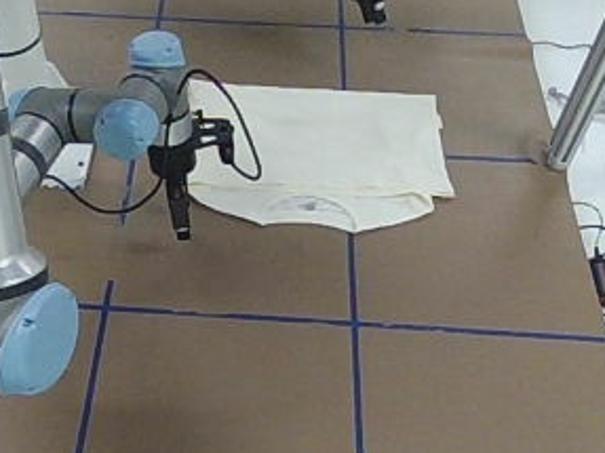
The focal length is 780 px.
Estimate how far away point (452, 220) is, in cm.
136.8
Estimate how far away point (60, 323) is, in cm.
78.9
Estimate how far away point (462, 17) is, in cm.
172.4
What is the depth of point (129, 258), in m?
1.311
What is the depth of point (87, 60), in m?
1.624
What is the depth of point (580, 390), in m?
1.167
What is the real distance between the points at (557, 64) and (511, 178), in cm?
54.8
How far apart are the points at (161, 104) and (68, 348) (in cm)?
40.6
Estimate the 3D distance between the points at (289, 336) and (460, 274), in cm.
32.1
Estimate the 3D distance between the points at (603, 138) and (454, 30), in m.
0.393
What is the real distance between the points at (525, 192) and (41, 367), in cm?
101.6
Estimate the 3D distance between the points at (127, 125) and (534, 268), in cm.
73.5
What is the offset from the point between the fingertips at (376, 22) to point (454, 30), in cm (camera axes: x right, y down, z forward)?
22.2, -8.0, 24.3
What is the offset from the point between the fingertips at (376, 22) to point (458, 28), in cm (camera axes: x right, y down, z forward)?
23.2, -8.6, 24.7
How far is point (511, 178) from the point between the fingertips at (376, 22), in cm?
38.4
